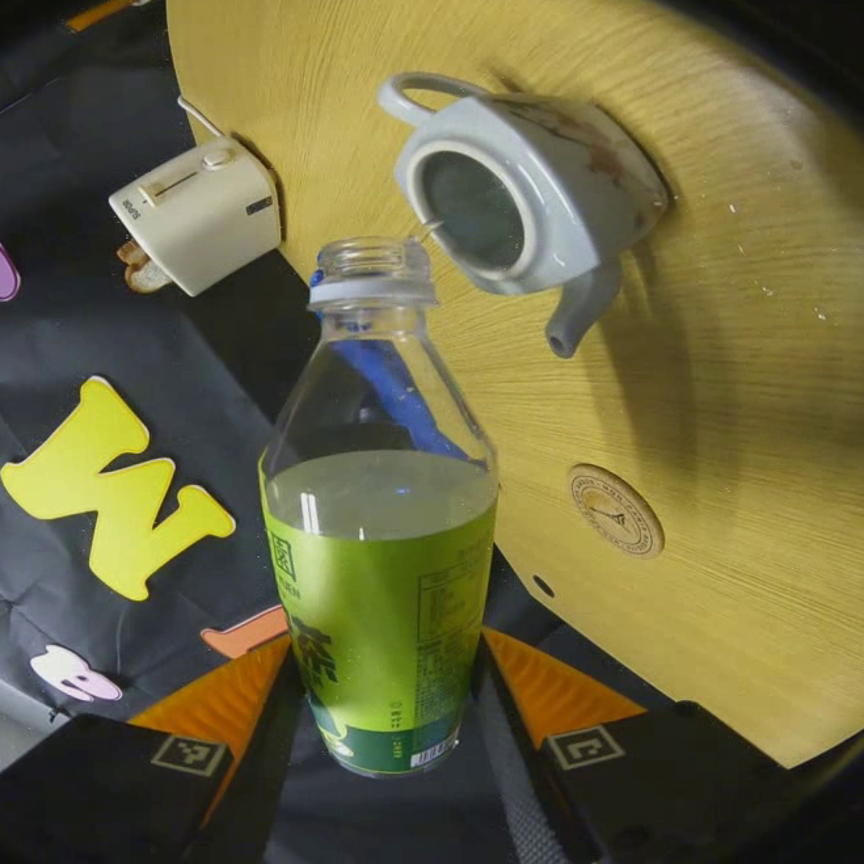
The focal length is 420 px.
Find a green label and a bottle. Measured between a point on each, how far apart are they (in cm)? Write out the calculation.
Green label: pixel (384, 597), depth ≈ 8.5 cm
Bottle: pixel (378, 466), depth ≈ 8.2 cm
Offset in the image plane ≈ 3.2 cm
Depth offset = 8.5 - 8.2 = 0.3 cm
Distance = √(offset in the image plane² + depth offset²) = √(3.2² + 0.3²) = 3.2 cm
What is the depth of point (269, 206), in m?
0.35
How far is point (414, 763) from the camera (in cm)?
10.8
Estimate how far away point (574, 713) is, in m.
0.07
